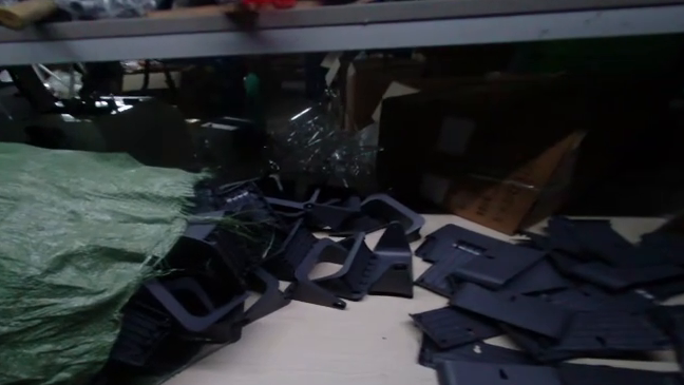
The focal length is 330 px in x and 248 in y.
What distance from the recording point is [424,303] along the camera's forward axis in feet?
1.676

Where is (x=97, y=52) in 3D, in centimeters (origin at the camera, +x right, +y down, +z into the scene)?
(-30.1, -22.2, 44.0)

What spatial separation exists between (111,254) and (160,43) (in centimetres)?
33.6

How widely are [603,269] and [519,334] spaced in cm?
22.4

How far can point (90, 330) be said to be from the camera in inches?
10.36

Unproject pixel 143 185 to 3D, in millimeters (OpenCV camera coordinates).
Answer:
(-227, -13, 371)

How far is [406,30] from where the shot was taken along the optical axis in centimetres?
44.4

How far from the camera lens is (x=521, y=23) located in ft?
1.451

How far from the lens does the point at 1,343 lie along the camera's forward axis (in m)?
0.220

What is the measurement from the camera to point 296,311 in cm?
47.4

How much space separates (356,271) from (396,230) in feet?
0.426

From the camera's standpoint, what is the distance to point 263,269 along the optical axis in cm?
48.7

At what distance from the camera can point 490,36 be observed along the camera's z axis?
449 millimetres

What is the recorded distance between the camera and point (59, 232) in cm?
30.1

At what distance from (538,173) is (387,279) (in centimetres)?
34.2

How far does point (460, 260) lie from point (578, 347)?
8.63 inches

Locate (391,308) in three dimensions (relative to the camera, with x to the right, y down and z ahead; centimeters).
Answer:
(7.9, 23.5, 49.4)
